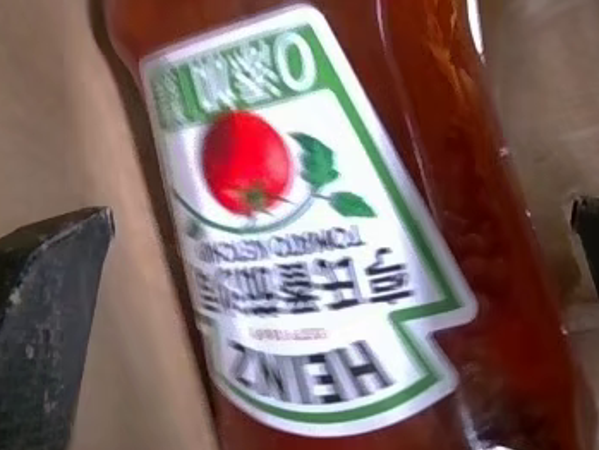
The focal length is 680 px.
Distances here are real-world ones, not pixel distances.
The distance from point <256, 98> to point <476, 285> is 0.04 metres.
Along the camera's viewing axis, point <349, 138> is 0.10 metres out.
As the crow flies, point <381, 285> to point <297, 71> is 0.03 metres.
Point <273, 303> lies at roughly 0.11 metres from the camera.
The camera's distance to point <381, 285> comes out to 0.10 metres.
